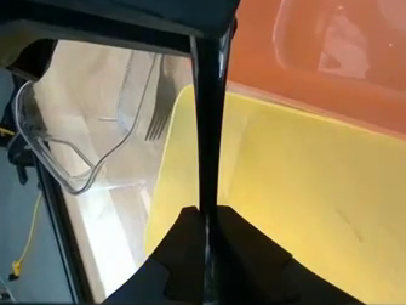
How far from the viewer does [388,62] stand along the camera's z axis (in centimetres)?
23.1

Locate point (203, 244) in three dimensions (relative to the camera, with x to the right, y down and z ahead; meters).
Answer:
(0.000, 0.019, 0.081)

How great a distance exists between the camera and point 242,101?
0.290m

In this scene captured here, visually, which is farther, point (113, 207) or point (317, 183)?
point (113, 207)

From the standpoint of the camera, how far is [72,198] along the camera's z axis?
49.8 centimetres

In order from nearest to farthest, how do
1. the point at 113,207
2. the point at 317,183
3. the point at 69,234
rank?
the point at 317,183 → the point at 113,207 → the point at 69,234

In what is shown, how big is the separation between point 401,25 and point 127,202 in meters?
0.290

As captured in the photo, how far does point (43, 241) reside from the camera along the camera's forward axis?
101.39 inches

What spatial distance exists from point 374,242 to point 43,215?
2.674m

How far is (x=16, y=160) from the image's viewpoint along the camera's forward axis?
1.930 feet

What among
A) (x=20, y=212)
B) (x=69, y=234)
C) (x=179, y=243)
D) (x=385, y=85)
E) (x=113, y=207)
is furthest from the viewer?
(x=20, y=212)

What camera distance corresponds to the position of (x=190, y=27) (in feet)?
0.269

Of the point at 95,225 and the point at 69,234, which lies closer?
the point at 95,225

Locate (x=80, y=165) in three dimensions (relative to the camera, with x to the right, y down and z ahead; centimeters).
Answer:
(-15.6, 1.7, 48.5)

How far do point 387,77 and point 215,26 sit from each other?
180 millimetres

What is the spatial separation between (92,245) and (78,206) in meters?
0.060

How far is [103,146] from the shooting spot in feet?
1.467

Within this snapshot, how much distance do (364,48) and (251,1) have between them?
0.076 m

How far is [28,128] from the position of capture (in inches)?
22.15

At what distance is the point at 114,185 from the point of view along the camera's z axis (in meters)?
0.429

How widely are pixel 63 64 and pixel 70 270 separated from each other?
27.4cm

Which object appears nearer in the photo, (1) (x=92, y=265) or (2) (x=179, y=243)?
(2) (x=179, y=243)

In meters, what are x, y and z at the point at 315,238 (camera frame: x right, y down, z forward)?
(0.072, 0.056, 0.260)
